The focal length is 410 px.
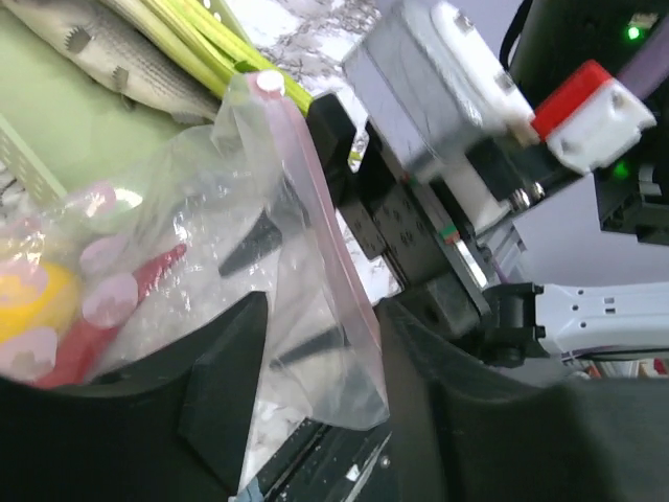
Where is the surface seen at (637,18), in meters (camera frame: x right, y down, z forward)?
(0.095, -0.075, 0.129)

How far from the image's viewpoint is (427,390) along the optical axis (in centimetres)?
7.0

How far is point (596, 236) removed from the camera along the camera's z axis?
0.666 m

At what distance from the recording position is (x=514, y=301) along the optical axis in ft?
1.458

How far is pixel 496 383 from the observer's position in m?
0.072

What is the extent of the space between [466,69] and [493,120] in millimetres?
14

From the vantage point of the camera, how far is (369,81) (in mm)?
112

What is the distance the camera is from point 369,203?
0.644 feet

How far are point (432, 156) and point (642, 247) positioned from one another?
691mm

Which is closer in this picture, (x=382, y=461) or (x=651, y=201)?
(x=651, y=201)

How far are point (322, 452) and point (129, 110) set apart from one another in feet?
1.201

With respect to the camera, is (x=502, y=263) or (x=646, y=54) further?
(x=502, y=263)

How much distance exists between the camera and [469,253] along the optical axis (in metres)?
0.157

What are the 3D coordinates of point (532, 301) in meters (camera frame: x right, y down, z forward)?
(0.208, 0.049, 0.433)

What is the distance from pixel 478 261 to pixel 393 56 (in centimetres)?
8.6

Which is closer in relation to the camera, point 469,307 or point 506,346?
point 469,307

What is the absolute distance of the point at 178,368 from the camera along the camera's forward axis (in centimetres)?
8.0
